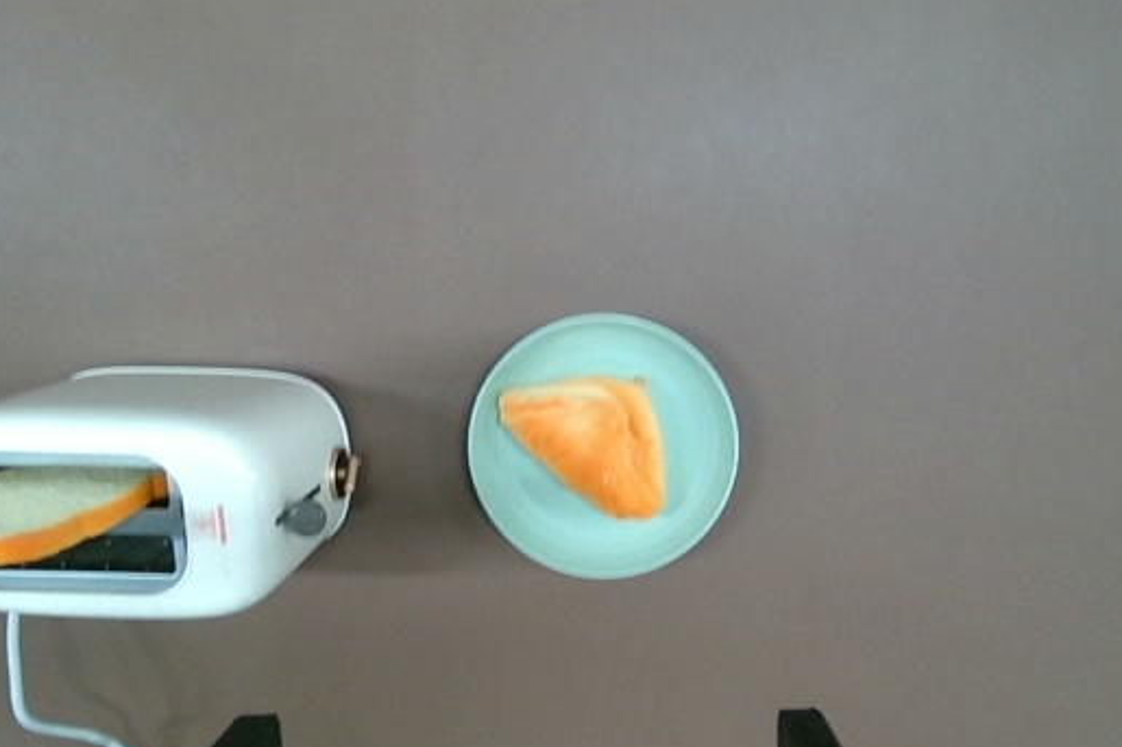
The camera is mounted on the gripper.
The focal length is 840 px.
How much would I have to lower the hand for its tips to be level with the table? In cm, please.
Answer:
The tips are 48.4 cm up.
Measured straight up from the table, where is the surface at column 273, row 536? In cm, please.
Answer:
It's 14.9 cm up.
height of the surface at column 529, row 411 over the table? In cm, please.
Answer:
It's 3.5 cm up.
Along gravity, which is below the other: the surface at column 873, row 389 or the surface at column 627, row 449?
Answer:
The surface at column 873, row 389 is lower.
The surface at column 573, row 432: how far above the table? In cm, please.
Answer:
Its height is 4.5 cm.
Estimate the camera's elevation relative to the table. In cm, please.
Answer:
It's 62.4 cm up.
